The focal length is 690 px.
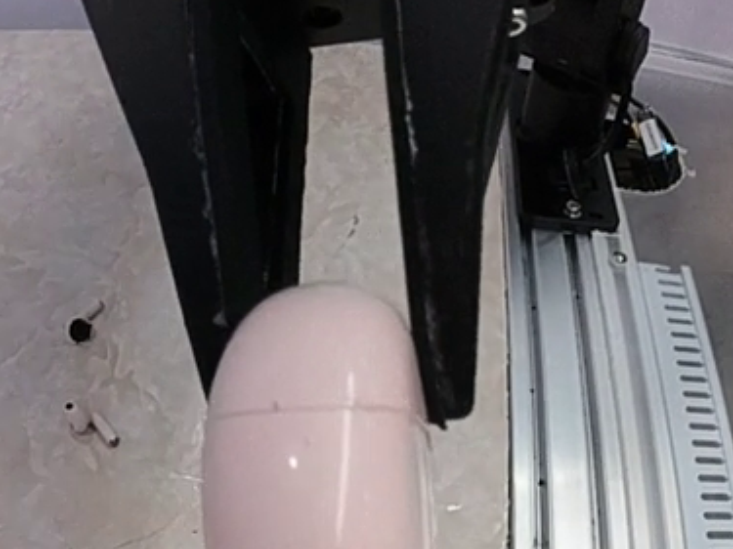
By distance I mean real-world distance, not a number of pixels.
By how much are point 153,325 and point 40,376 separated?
0.071 m

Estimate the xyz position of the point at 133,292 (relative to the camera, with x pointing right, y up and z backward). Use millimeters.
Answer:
(-137, -10, -393)

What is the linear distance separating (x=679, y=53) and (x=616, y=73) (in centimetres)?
28.6

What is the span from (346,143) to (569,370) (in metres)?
0.237

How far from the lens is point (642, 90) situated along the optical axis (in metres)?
0.580

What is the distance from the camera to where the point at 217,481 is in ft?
0.202

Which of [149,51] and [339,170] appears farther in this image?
[339,170]

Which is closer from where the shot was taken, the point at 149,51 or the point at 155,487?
the point at 149,51

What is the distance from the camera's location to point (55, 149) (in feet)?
1.596

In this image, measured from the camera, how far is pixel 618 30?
40.8 cm

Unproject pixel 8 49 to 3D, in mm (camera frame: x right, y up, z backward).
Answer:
(-356, 223, -600)

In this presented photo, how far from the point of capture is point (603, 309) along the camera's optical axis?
1.309 feet

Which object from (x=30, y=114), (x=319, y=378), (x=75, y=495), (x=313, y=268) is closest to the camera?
(x=319, y=378)

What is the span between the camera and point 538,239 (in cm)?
44.1

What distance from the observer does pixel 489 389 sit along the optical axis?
1.179 feet

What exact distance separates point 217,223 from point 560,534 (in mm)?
278

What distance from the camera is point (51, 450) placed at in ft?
1.040

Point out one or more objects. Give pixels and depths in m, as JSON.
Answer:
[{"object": "case", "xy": [323, 532], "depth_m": 0.056}, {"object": "slotted aluminium rail", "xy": [626, 395], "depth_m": 0.356}, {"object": "tiny black earbud", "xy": [83, 327], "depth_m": 0.365}]
